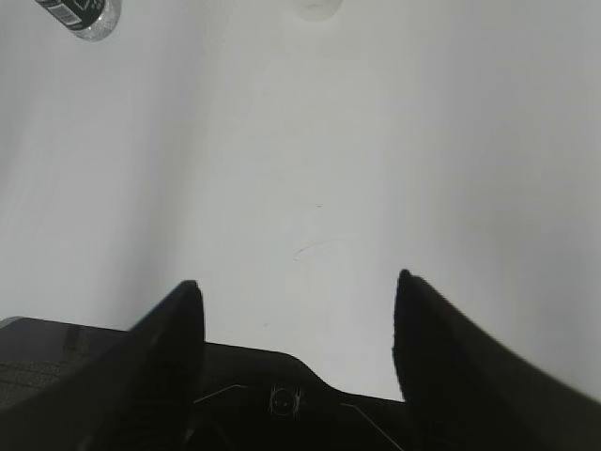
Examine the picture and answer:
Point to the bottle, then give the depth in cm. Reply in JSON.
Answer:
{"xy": [80, 14], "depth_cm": 54.0}

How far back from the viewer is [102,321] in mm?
477

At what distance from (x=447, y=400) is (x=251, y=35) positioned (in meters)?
0.505

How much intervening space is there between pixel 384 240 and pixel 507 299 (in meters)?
0.113

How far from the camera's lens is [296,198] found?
0.461 metres

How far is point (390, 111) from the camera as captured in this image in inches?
18.13

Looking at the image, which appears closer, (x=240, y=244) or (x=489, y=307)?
(x=489, y=307)

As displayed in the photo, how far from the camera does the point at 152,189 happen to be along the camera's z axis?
0.505 meters

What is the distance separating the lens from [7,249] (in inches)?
20.93

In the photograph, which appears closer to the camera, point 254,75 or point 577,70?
point 577,70

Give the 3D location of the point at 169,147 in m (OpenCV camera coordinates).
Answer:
(-0.148, -0.067, 0.514)

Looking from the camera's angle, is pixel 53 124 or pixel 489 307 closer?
pixel 489 307

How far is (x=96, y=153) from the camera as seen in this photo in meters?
0.536

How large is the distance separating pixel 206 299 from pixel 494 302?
0.871 feet

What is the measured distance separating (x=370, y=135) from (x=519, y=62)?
154mm

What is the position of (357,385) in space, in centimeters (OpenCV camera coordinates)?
(4.7, 15.3, 40.0)

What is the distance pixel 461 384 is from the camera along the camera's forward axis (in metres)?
0.078

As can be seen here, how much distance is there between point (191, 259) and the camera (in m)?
0.472
